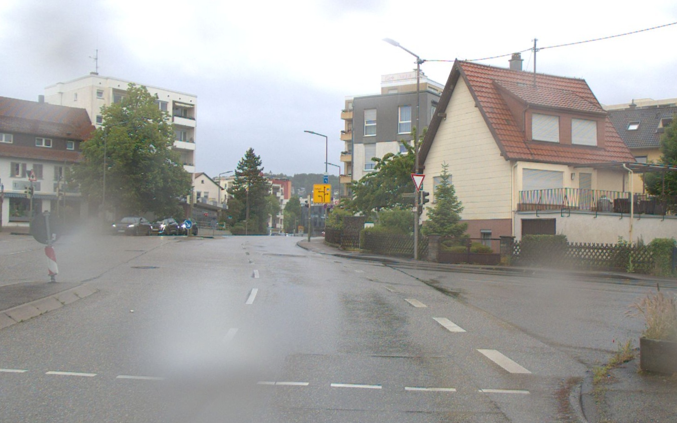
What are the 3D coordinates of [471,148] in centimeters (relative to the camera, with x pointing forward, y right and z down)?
(3529, 638, -288)

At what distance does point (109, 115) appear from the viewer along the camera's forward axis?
73267 millimetres

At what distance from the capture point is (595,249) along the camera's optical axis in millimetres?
30258

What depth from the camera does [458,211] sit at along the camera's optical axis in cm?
3228

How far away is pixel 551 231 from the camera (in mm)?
30474

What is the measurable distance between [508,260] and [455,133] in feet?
31.8

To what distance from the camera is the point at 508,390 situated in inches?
276

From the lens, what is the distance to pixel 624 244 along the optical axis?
1042 inches

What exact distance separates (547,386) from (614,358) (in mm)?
1146

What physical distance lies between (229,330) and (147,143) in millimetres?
64356

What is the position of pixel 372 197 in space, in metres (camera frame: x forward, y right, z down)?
(41.85, 1.90, -0.76)

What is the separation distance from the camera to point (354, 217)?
174 feet

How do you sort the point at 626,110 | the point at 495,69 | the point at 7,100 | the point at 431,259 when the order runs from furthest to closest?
the point at 7,100, the point at 626,110, the point at 495,69, the point at 431,259

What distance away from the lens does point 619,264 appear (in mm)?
25637

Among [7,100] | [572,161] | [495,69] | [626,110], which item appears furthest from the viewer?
[7,100]

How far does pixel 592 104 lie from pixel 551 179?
5823 mm

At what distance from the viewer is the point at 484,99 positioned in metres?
34.3

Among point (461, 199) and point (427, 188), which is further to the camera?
point (427, 188)

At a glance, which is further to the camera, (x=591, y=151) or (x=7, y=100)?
(x=7, y=100)

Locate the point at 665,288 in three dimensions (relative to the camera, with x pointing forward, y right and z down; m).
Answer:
(7.66, 3.45, 0.78)

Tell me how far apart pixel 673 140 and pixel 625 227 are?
1204 centimetres

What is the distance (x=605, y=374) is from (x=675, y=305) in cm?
130
